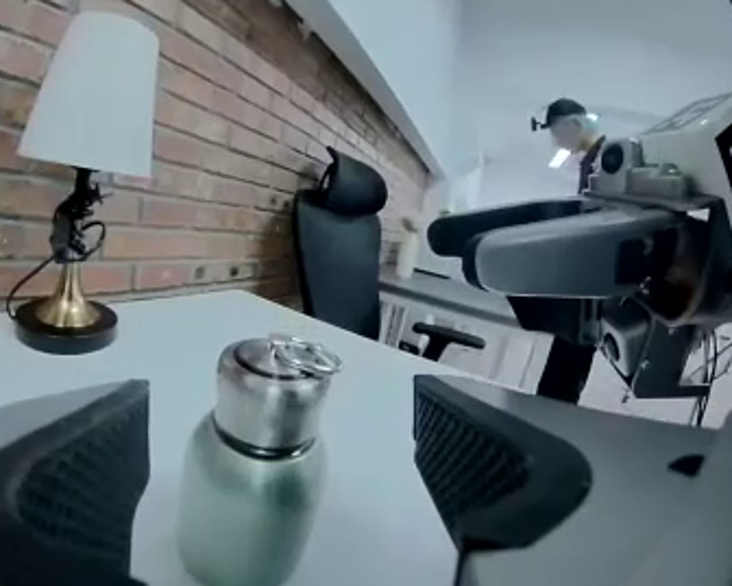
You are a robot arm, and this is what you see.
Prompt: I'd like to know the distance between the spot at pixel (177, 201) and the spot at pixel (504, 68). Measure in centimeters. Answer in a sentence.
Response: The straight-line distance between the spot at pixel (177, 201) and the spot at pixel (504, 68) is 275.0 centimetres.

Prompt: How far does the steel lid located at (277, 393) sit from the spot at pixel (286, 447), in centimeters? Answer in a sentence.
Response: A straight line from the spot at pixel (286, 447) to the steel lid located at (277, 393) would be 2.7 centimetres long.

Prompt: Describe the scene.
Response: A green bottle with a metal top stands on a white table between two dark gripper fingers, with a lamp to the left. Behind the table are a black office chair and a brick wall. Another robotic gripper is on the right, and a person in a dark cap is in the background.

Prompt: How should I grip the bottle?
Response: Around its body, keeping it upright.

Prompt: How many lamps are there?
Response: There is one lamp.

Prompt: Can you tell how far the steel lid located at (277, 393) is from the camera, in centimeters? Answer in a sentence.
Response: The steel lid located at (277, 393) is at a depth of 12.3 centimetres.

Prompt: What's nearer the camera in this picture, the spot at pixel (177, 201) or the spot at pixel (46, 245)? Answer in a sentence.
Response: In the depth comparison of the spot at pixel (177, 201) and the spot at pixel (46, 245), the closer one is the spot at pixel (46, 245).

